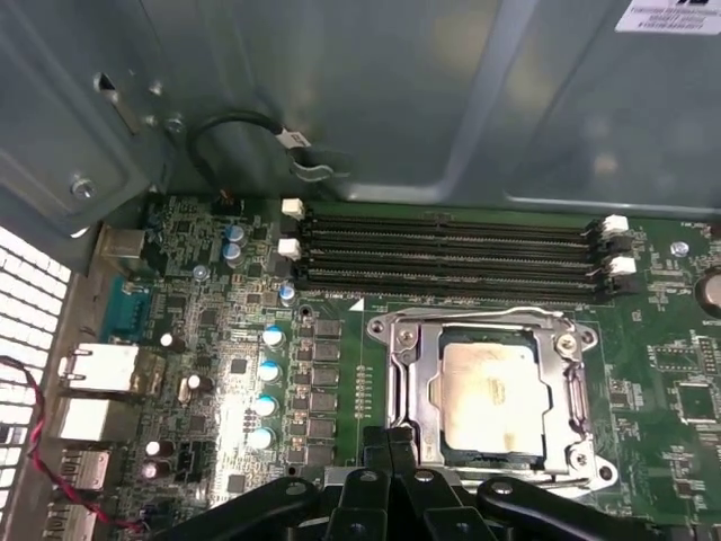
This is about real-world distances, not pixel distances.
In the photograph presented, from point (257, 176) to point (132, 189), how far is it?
0.186ft

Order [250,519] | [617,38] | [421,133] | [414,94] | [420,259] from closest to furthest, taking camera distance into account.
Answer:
[250,519] < [617,38] < [414,94] < [421,133] < [420,259]

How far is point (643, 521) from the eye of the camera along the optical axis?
0.569 feet

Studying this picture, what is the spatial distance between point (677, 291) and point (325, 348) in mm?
167

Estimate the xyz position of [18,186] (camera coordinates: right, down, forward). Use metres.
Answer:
(-0.101, -0.026, 0.131)

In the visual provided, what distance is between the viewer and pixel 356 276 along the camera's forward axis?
205 mm

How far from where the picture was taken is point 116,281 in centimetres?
18.9

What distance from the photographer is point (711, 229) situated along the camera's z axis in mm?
220

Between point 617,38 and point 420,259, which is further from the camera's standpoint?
point 420,259

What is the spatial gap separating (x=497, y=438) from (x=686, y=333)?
10.5cm

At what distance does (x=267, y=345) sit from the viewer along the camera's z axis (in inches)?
7.61

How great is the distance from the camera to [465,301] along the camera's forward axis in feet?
0.668

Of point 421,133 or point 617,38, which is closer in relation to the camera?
point 617,38

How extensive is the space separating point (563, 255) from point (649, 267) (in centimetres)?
4.4

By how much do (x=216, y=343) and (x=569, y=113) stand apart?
0.167 meters

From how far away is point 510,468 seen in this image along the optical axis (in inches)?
6.90

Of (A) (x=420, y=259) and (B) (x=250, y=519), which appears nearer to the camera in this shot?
(B) (x=250, y=519)

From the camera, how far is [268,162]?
196 mm

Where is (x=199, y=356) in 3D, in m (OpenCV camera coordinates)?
(-0.068, 0.035, 0.191)

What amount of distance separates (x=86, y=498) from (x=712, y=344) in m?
0.266

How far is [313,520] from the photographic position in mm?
106

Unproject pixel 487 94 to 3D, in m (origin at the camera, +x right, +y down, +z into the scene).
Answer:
(0.045, -0.063, 0.154)

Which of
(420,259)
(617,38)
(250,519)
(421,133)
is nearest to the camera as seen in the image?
(250,519)
